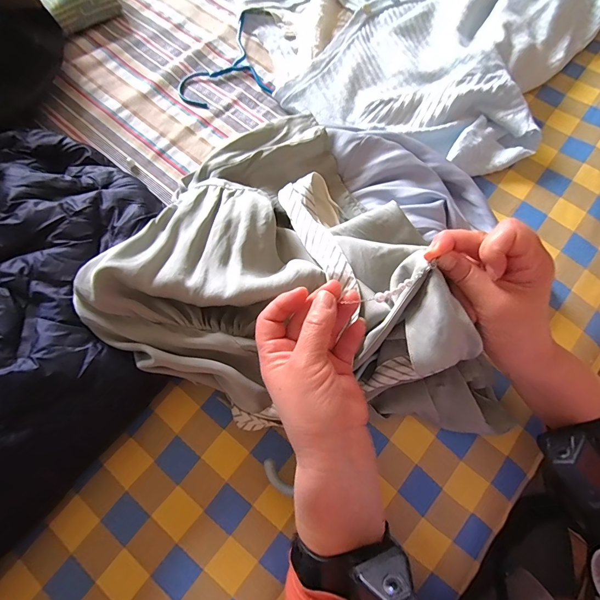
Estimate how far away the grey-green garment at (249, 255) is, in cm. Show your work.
Edges: (72, 302), (459, 302)
True span ≈ 35.7 cm
Span in pixels = 459 - 72 = 387 px
Focal length ≈ 350 px
Depth = focal length × true span / span in pixels = 350 × 35.7 / 387 = 32.3 cm
